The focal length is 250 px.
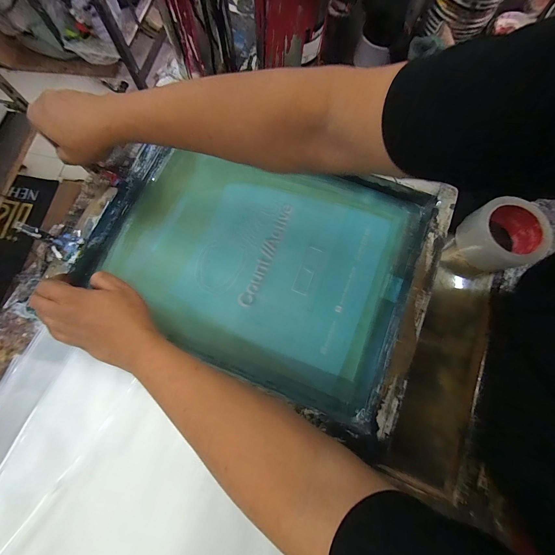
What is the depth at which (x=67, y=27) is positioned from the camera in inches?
50.99

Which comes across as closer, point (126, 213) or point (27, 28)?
point (126, 213)

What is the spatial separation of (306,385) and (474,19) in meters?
0.64

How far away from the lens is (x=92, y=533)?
1.018ft

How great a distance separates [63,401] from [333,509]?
1.266ft

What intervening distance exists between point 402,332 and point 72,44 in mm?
1973

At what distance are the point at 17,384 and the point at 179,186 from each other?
14.54 inches

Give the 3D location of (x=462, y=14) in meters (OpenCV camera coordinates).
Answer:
(0.299, -0.426, 0.407)

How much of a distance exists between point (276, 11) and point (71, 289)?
449mm

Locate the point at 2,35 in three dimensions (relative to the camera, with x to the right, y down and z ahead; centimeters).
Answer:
(-162.2, -142.3, 148.1)

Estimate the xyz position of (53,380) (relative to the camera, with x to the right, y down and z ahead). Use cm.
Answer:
(-32.5, 14.9, 36.5)

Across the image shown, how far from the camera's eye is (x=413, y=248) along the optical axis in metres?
0.40

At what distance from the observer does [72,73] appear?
1510mm

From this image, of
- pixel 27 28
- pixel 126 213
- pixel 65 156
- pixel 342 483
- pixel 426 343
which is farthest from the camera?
pixel 27 28

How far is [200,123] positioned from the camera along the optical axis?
240mm

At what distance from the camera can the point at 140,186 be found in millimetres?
407

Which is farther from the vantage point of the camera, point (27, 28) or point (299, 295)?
point (27, 28)

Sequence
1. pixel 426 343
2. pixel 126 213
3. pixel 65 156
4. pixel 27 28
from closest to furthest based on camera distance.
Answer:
pixel 65 156
pixel 126 213
pixel 426 343
pixel 27 28

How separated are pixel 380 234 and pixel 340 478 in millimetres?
327

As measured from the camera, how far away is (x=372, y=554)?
8.57 inches

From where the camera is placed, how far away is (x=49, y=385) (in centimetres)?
36.2

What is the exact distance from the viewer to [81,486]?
32.3 centimetres

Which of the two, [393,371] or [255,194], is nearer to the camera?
[393,371]
